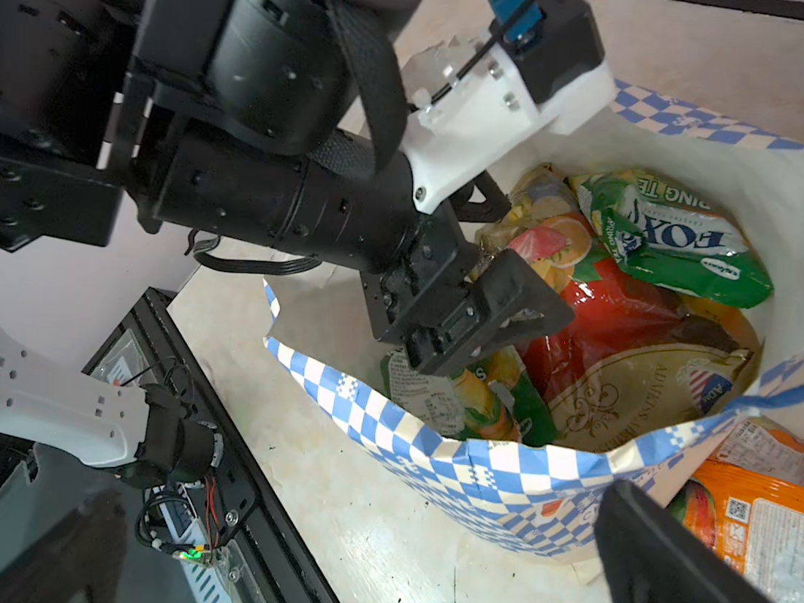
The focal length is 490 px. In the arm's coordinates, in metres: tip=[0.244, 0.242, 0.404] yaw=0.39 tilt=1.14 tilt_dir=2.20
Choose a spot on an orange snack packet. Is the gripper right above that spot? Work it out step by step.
Orange snack packet: pixel (800, 509)
Where the gripper would land: (596, 587)
Gap right in the picture ≈ 0.132 m
Gap up in the picture ≈ 0.033 m
Picture right, in the arm's axes = (cos(yaw), sin(yaw)) = (cos(0.39), sin(0.39)) = (0.925, 0.380)
Picture up, in the arm's axes = (-sin(yaw), cos(yaw)) = (-0.380, 0.925)
Move = gap right × picture right + gap up × picture up = 0.132 × (0.925, 0.380) + 0.033 × (-0.380, 0.925) = (0.110, 0.081) m
Goal = tip + move = (0.244, 0.242) + (0.110, 0.081) = (0.354, 0.323) m
Distance to move = √(0.110² + 0.081²) = 0.137 m
Lined up (within 0.02 m)? 0.137 ≥ 0.02, so no
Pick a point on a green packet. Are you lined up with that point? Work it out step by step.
Green packet: pixel (674, 244)
Where the gripper would land: (596, 587)
Gap right in the picture ≈ 0.109 m
Gap up in the picture ≈ 0.177 m
Picture right, in the arm's axes = (cos(yaw), sin(yaw)) = (cos(0.39), sin(0.39)) = (0.925, 0.380)
Picture up, in the arm's axes = (-sin(yaw), cos(yaw)) = (-0.380, 0.925)
Move = gap right × picture right + gap up × picture up = 0.109 × (0.925, 0.380) + 0.177 × (-0.380, 0.925) = (0.034, 0.205) m
Goal = tip + move = (0.244, 0.242) + (0.034, 0.205) = (0.278, 0.447) m
Distance to move = √(0.034² + 0.205²) = 0.208 m
Lined up (within 0.02 m)? 0.208 ≥ 0.02, so no
